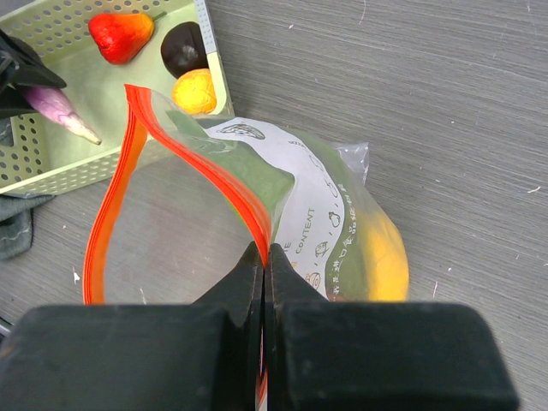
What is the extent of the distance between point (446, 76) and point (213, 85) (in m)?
0.247

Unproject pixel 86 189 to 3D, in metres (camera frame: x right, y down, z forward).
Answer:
(-0.243, -0.027, 0.445)

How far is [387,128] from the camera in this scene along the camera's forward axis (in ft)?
1.203

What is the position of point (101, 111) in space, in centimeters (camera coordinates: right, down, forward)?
(-22.5, -13.1, 44.8)

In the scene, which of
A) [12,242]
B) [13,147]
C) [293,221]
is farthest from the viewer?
[12,242]

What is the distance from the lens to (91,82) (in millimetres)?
456

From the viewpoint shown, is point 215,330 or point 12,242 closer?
point 215,330

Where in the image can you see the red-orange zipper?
[205, 167]

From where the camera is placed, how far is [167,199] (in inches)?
16.41

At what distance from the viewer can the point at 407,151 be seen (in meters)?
0.360

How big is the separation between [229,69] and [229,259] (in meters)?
0.232

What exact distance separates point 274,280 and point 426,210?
300 millimetres

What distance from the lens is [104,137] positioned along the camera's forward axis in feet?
1.451

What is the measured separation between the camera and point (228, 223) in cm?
39.6

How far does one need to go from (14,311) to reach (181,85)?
381mm

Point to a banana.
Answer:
(385, 261)

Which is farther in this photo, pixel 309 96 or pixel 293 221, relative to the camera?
pixel 309 96

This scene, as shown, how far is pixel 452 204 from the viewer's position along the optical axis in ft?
1.132

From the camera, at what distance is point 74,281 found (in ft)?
1.429
